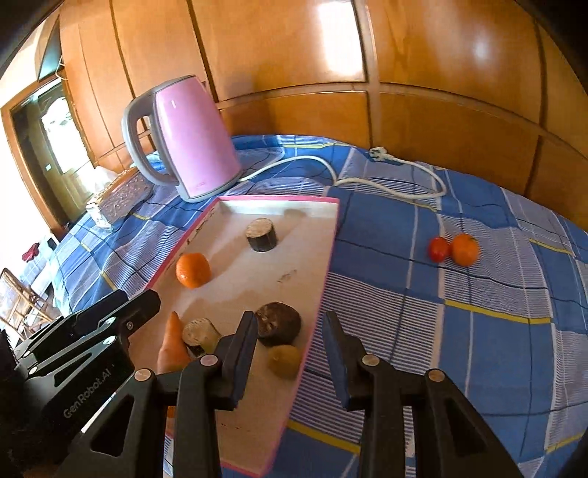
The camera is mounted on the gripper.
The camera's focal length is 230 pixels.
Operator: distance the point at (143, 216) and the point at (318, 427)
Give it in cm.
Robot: Around 50.2 cm, point to point.
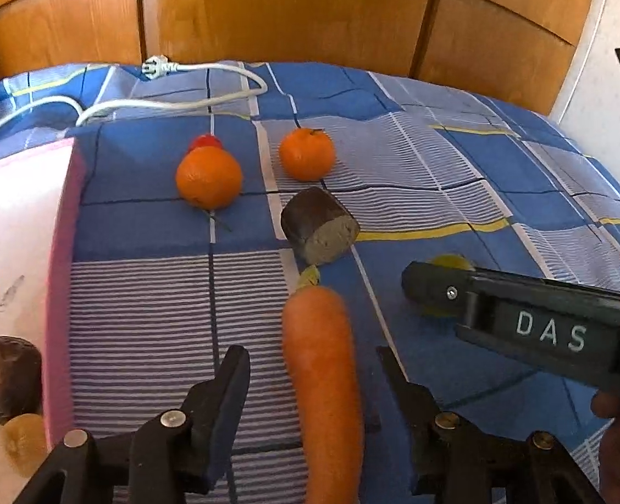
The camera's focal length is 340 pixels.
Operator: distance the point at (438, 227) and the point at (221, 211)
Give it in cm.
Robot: Around 13.8 cm, point to point.
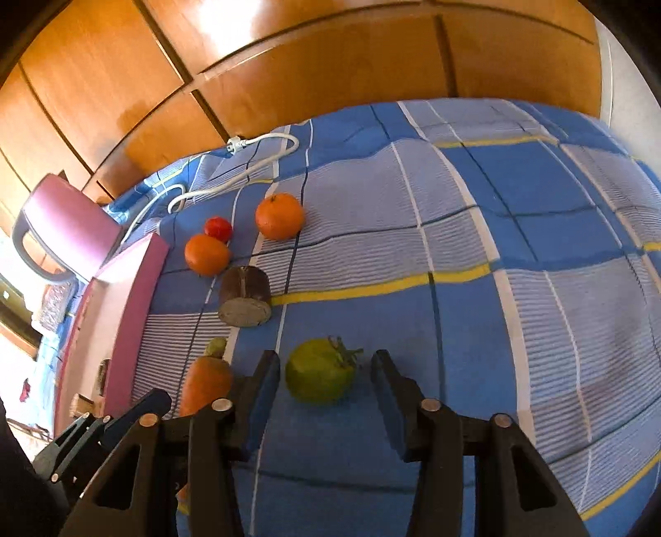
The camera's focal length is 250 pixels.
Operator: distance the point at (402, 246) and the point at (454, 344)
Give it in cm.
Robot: Around 7.0 cm, point to point.
